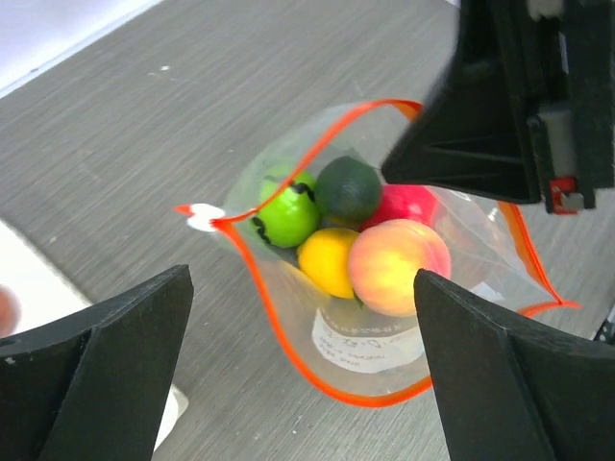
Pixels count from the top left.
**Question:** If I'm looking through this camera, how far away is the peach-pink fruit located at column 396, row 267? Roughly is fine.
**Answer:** 27 cm, roughly.

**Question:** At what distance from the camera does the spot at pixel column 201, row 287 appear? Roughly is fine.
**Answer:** The spot at pixel column 201, row 287 sits about 39 cm away.

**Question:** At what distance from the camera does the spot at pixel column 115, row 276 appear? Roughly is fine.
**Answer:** Estimated at 39 cm.

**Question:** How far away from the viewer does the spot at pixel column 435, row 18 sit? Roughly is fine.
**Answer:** 56 cm or so.

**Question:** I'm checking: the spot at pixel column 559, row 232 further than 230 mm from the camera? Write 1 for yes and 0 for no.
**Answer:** 1

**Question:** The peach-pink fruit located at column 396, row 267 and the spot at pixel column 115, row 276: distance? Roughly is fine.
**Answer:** 29 cm

